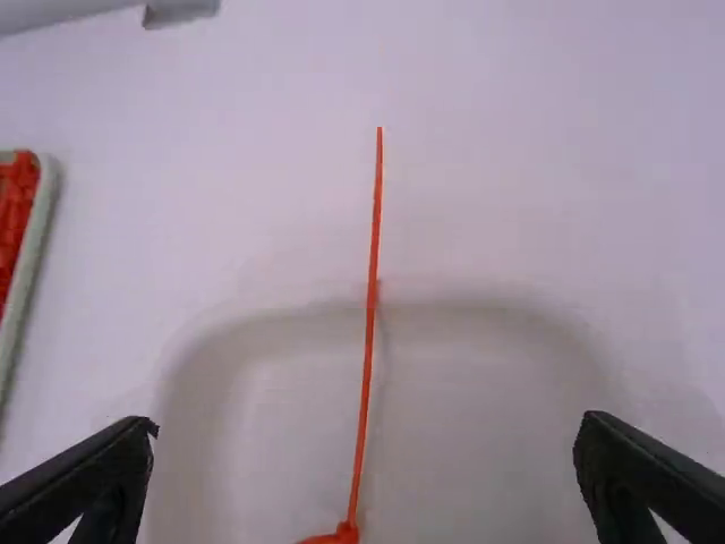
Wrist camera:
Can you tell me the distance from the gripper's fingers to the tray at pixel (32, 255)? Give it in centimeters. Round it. 28 centimeters
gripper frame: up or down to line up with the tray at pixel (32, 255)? down
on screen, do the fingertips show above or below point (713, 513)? above
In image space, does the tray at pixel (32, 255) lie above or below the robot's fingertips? above
